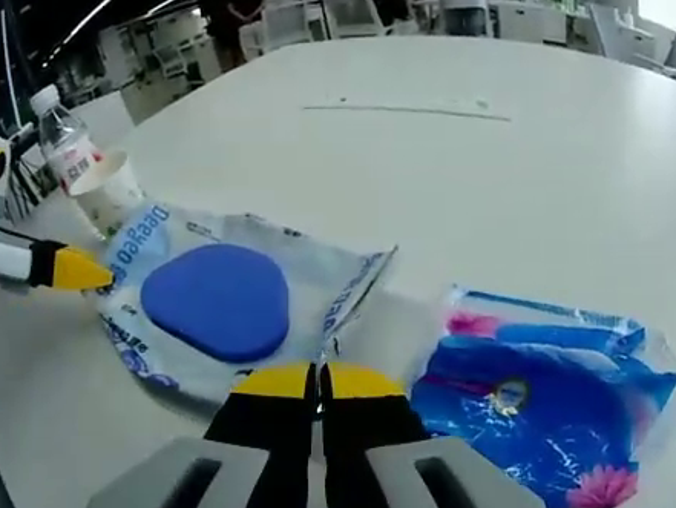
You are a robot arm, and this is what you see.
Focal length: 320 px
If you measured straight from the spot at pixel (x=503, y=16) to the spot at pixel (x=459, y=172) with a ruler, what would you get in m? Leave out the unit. 2.795
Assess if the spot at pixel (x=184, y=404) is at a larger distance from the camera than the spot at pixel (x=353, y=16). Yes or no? No
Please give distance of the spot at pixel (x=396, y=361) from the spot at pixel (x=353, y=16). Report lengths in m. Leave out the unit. 2.667
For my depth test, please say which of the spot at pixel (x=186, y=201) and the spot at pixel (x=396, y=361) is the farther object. spot at pixel (x=186, y=201)
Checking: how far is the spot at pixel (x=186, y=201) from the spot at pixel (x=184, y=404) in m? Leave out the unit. 0.216
